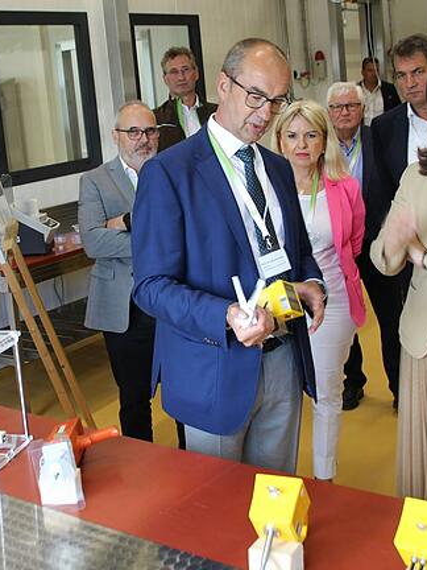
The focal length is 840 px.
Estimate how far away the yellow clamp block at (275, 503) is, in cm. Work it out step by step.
Opposite edges: (282, 475), (282, 539)
True size ~ 10.9 cm
Size in the image = 539 - 475 = 64 px
Distance from the camera = focal length * true size / size in the image = 840 * 10.9 / 64 = 143.1 cm
